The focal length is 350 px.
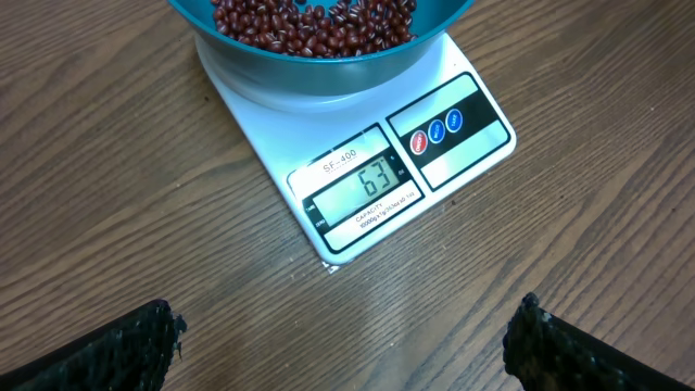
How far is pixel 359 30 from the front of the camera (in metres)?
0.208

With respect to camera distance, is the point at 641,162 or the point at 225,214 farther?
the point at 641,162

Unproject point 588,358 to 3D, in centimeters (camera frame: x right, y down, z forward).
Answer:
(4.7, 3.2, 6.8)

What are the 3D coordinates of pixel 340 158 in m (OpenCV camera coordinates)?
(-0.005, -0.024, 0.217)

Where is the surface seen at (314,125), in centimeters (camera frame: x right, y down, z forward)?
(-2.2, -4.4, 21.9)

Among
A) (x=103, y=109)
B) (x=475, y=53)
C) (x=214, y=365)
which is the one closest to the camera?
(x=214, y=365)

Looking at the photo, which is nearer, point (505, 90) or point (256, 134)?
point (256, 134)

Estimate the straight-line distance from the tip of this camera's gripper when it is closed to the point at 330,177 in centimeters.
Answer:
12.9

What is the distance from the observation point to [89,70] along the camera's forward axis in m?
0.242

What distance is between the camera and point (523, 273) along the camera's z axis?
9.04 inches

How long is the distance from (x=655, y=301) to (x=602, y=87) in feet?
0.513

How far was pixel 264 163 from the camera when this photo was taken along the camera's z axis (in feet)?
0.709

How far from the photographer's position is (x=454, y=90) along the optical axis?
0.232 metres

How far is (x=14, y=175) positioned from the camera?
0.222 metres

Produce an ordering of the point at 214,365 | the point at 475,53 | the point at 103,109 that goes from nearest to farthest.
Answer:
the point at 214,365 < the point at 103,109 < the point at 475,53

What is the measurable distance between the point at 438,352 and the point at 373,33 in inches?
7.76

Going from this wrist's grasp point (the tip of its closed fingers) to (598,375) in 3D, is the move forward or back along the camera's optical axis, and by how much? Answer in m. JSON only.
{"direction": "back", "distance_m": 0.030}

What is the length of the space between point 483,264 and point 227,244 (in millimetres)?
165

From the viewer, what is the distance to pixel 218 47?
153mm

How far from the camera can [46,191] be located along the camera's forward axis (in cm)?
22.1

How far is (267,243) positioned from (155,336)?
135 millimetres

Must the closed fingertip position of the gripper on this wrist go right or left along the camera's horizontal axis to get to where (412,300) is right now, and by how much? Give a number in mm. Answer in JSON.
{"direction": "right", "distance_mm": 40}

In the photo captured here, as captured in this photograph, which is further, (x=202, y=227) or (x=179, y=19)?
(x=179, y=19)

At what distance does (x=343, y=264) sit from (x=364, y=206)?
1.45 inches

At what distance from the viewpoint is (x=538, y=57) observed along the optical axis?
267mm

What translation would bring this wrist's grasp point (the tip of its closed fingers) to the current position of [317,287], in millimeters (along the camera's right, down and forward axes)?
(-19, 23, 124)

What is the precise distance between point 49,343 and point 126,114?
0.146 metres
